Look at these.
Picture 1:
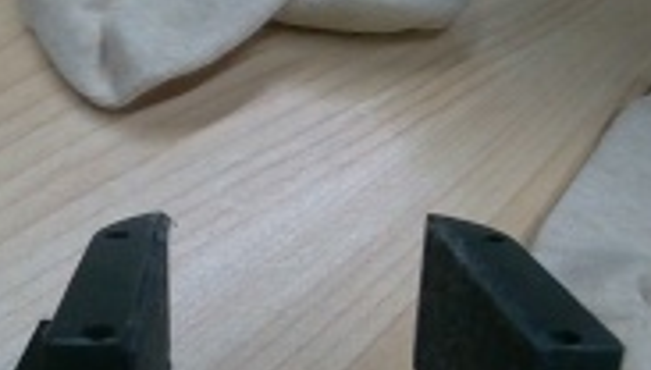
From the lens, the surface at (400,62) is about 8 in away.
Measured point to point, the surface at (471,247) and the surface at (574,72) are 5 in apart.
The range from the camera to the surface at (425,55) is 8 in.
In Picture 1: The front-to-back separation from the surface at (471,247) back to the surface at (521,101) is 4 in.
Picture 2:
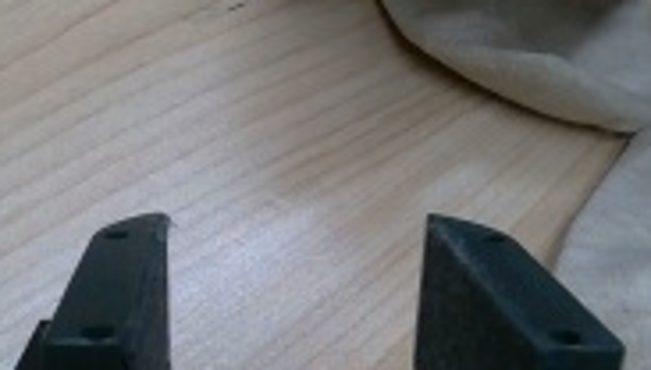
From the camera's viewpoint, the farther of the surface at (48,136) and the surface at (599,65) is the surface at (599,65).
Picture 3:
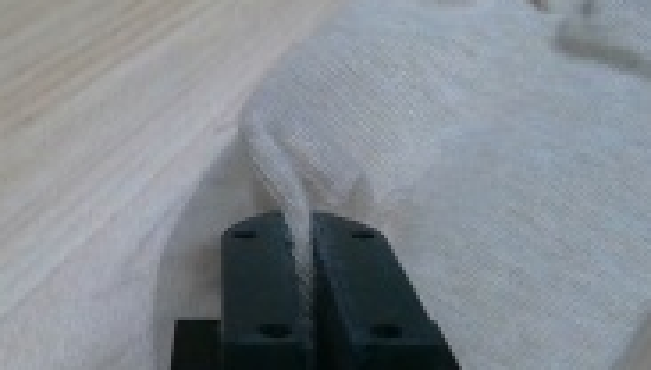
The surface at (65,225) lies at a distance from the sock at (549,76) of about 4 in.
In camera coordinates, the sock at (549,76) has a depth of 6 in.
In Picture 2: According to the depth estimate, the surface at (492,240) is 4 in from the camera.
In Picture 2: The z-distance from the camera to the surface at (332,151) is 7 in.
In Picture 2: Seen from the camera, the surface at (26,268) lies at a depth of 6 in.
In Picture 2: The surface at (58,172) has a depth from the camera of 7 in.
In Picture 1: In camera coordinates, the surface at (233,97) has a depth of 7 in.
